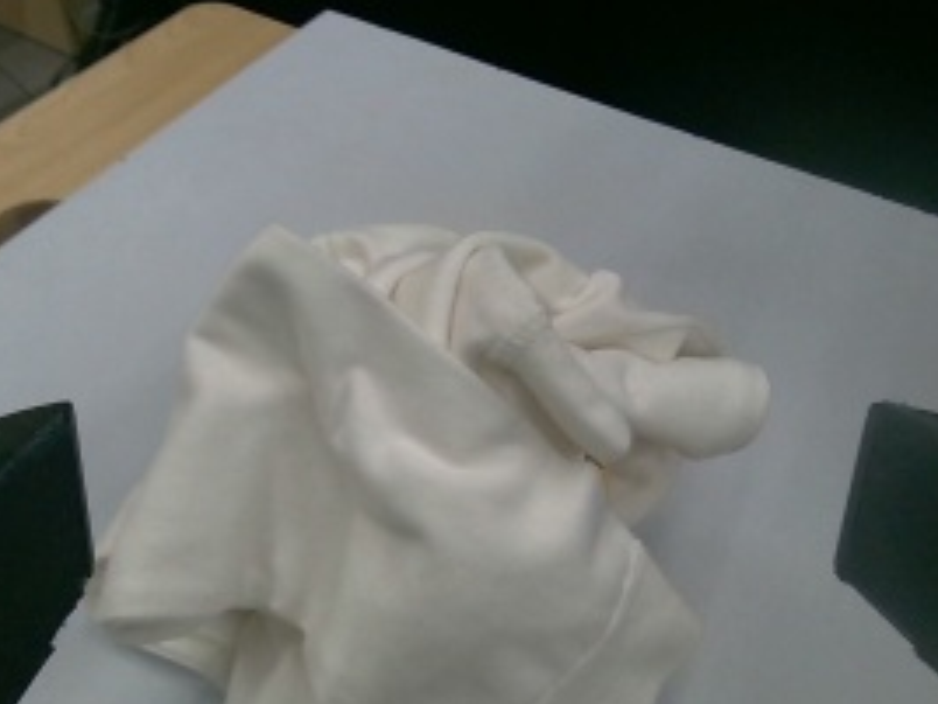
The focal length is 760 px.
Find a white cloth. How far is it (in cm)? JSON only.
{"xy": [411, 558], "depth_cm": 17.2}
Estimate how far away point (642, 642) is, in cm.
19.0
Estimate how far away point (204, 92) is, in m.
0.465
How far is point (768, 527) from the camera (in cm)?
28.1
